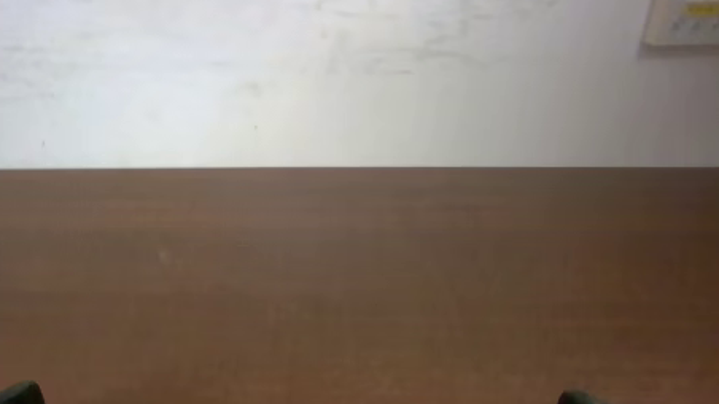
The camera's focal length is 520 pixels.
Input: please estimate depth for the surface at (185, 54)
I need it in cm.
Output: Looks like 56.3 cm.
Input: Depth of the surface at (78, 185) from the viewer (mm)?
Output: Looks like 574 mm.
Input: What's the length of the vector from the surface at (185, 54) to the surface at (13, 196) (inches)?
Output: Estimated: 9.9 in.
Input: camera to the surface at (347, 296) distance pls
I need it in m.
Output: It's about 0.404 m away.
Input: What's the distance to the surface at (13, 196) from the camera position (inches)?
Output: 21.5 in or so.
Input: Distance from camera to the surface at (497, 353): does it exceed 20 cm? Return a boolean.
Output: True
